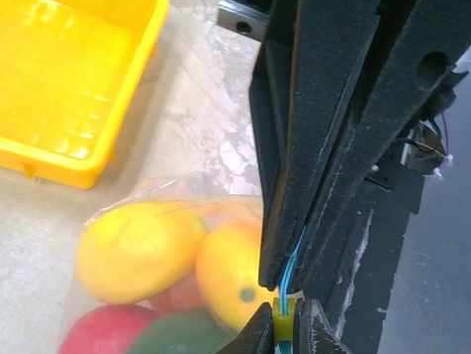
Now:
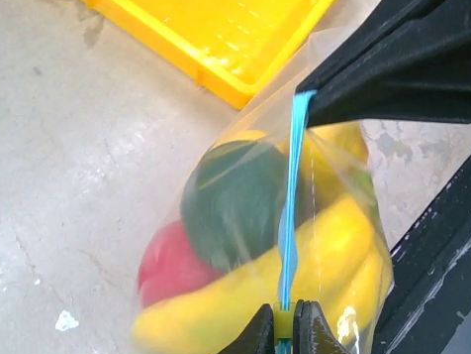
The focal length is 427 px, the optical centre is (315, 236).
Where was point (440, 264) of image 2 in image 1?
[345, 269]
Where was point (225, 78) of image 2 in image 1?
[59, 163]
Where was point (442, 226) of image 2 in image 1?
[334, 233]
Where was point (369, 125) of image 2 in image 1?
[229, 161]
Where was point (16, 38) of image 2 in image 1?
out of view
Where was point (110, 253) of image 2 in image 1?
out of view
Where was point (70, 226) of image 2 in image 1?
out of view
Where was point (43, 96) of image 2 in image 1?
out of view
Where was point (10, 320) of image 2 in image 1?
out of view
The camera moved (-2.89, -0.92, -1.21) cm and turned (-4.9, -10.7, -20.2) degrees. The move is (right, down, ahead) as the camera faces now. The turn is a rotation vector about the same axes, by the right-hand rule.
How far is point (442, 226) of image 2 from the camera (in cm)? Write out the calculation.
In image 1: (334, 233)
Lens distortion: small
Corrected for the turn = (334, 233) rotated by (4.9, 10.7, 20.2) degrees = (420, 218)
Disparity in x = 420 - 442 = -22 px
Pixels from centre = 420 - 315 = 105 px
Depth = (focal length * move right - pixels from centre * move ahead) / disparity = (427 * (-2.89) - 105 * (-1.21)) / (-22) = (-1234.03 - (-127.05)) / (-22) = -1106.98 / (-22) = 50.3 cm
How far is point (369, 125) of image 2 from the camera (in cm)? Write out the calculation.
In image 1: (229, 161)
Lens distortion: small
Corrected for the turn = (229, 161) rotated by (4.9, 10.7, 20.2) degrees = (345, 113)
Disparity in x = 345 - 369 = -24 px
Pixels from centre = 345 - 315 = 30 px
Depth = (focal length * move right - pixels from centre * move ahead) / disparity = (427 * (-2.89) - 30 * (-1.21)) / (-24) = (-1234.03 - (-36.3)) / (-24) = -1197.73 / (-24) = 49.9 cm
